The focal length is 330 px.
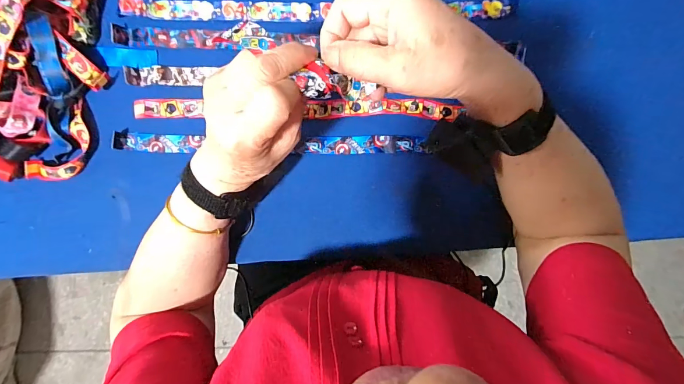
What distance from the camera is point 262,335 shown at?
28.4cm

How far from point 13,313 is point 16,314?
1.4 cm

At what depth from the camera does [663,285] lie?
1222 mm

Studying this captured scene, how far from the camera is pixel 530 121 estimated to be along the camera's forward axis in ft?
0.851

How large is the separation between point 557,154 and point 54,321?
153.9 cm

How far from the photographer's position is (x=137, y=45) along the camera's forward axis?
1.222 feet

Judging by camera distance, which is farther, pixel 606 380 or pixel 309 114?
pixel 309 114

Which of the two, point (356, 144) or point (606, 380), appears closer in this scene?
point (606, 380)

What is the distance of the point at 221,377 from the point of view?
263 mm

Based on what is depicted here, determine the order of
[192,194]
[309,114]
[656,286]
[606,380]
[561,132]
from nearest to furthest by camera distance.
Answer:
[606,380], [561,132], [192,194], [309,114], [656,286]

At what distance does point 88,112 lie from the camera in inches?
14.76

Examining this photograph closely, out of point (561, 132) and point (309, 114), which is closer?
point (561, 132)

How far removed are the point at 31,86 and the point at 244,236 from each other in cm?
27.1

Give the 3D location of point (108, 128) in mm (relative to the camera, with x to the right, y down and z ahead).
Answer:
(-268, -73, 383)

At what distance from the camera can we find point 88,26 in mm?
356

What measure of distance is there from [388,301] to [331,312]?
53 mm

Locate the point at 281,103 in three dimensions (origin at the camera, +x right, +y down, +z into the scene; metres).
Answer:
(-0.038, -0.056, 0.212)

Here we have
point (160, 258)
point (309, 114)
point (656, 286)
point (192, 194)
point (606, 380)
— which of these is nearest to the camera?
point (606, 380)

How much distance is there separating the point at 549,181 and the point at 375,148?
18.1cm

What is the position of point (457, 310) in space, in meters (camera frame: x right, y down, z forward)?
(0.096, 0.099, 0.279)

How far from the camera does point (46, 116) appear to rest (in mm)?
363

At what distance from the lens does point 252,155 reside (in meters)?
0.244

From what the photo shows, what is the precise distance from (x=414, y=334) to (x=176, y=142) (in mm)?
328
